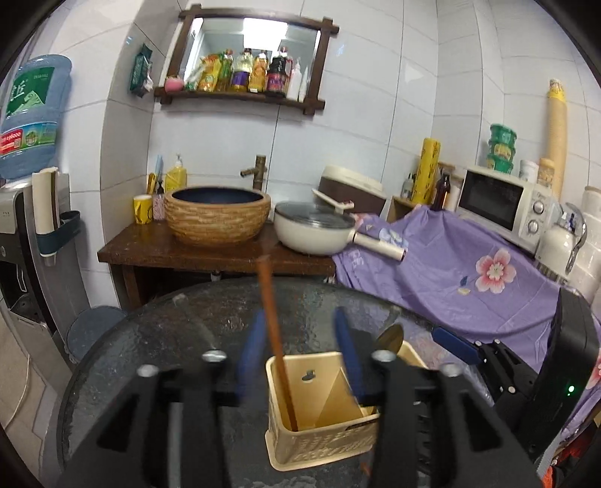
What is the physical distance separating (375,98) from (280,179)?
67.6 cm

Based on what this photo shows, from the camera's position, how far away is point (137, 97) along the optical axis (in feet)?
1.85

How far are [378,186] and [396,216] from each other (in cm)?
31.4

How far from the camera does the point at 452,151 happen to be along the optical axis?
3.134 feet

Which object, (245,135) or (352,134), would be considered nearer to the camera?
(245,135)

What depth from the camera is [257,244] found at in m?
0.78

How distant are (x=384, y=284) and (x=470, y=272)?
34.6 centimetres

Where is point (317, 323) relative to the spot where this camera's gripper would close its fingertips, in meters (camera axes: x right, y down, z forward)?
(0.037, 0.110, 0.334)

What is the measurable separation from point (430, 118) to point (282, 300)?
4.440ft

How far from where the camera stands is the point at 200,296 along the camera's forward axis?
1.556 ft

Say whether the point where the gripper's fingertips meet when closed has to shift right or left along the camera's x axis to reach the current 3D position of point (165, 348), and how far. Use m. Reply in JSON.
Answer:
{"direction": "left", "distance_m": 0.229}

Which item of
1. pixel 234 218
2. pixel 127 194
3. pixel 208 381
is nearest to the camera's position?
pixel 208 381

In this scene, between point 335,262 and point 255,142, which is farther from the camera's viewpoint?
point 255,142

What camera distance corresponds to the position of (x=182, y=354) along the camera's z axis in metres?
0.32

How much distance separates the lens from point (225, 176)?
979 millimetres

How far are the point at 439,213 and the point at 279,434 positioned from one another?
104.2cm

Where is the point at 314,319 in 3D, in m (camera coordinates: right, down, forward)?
(0.030, 0.139, 0.477)

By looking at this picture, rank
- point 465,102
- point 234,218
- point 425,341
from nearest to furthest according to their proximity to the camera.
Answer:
point 425,341 → point 234,218 → point 465,102

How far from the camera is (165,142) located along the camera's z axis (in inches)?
32.87

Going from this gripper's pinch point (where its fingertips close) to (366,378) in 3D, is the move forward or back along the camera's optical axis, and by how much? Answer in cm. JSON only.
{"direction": "back", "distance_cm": 5.4}

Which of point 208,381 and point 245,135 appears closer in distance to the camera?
point 208,381

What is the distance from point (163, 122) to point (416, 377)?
1178 millimetres

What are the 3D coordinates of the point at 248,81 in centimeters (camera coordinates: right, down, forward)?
(-21.7, -72.0, 74.5)

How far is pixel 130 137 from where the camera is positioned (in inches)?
24.74

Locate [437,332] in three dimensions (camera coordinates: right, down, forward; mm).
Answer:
(132, 76, 183)

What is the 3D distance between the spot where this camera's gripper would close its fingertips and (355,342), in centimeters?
4.2

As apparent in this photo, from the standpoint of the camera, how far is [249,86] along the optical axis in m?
0.76
